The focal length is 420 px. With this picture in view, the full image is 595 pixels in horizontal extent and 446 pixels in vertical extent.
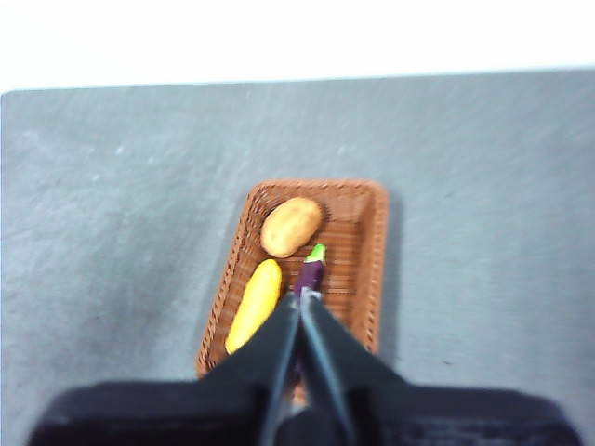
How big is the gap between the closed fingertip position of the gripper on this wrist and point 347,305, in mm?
403

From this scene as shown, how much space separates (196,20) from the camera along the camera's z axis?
75.9cm

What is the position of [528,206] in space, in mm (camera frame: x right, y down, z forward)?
(305, -20, 575)

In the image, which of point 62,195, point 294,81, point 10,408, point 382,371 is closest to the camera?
point 382,371

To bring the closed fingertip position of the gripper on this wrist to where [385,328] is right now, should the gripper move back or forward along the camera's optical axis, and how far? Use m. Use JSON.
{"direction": "forward", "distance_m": 0.375}

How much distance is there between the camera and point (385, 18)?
0.689 meters

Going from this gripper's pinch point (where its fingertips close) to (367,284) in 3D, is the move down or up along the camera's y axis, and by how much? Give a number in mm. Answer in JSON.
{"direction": "down", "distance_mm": 47}

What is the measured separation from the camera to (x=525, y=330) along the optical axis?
481mm

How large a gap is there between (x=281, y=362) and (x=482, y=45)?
0.756 meters

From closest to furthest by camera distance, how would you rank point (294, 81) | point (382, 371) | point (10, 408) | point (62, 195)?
1. point (382, 371)
2. point (10, 408)
3. point (62, 195)
4. point (294, 81)

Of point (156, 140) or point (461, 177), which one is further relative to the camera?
point (156, 140)

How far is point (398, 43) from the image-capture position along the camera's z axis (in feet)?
2.373

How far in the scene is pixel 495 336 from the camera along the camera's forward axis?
1.582 feet

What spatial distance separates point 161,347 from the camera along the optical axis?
1.774 feet

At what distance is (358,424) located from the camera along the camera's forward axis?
62mm

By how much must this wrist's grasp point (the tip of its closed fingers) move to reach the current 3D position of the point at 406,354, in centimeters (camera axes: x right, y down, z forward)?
(11.8, 12.8, 35.3)

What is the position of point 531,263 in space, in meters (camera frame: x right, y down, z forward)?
(0.283, 0.052, 0.526)

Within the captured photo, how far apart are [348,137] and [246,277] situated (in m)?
0.313

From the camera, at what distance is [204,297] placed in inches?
22.55

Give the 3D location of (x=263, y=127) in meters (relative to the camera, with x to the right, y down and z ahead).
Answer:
(-0.075, -0.170, 0.756)

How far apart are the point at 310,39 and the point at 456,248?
1.476 feet

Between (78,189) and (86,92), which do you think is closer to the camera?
(78,189)

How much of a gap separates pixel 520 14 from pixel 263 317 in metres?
0.596

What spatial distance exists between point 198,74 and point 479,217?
0.612 meters

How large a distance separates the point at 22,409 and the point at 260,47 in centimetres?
67.2

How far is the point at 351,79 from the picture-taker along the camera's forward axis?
31.34 inches

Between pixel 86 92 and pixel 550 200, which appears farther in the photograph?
pixel 86 92
